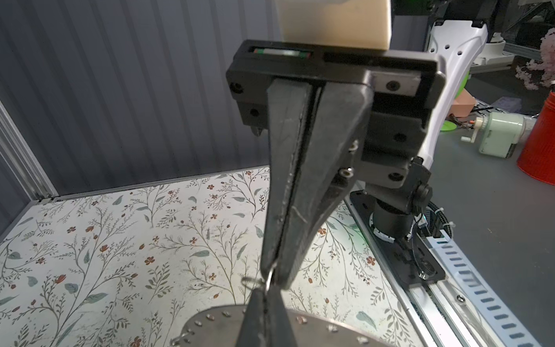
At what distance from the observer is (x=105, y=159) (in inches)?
25.82

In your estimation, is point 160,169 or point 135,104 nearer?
point 135,104

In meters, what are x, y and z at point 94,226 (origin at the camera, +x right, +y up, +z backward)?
(-0.383, -0.102, -0.541)

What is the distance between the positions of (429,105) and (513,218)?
20.76 inches

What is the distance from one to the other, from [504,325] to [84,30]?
2.706 feet

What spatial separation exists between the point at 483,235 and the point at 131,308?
0.58m

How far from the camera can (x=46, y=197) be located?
660mm

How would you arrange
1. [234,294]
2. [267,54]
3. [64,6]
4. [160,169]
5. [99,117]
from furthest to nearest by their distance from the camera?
[160,169], [99,117], [64,6], [234,294], [267,54]

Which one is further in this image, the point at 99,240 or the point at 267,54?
the point at 99,240

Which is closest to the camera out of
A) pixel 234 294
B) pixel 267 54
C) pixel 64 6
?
pixel 267 54

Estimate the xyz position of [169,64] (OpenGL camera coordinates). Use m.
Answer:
(-0.239, 0.224, -0.555)

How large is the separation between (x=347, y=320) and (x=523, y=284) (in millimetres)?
260

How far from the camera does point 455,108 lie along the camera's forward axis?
0.76 meters

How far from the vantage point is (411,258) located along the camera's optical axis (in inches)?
17.13

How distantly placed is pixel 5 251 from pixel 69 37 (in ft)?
1.36

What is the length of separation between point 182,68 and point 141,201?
0.968 ft

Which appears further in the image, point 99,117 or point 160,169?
point 160,169

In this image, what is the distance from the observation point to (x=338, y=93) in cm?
11.2

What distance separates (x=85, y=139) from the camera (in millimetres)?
617

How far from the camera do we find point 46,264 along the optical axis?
1.553 ft

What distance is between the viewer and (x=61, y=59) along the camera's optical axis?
51.3 centimetres

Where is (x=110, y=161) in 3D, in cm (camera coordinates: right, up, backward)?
(-43.2, 2.9, -66.0)

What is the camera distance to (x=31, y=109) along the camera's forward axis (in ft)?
1.83
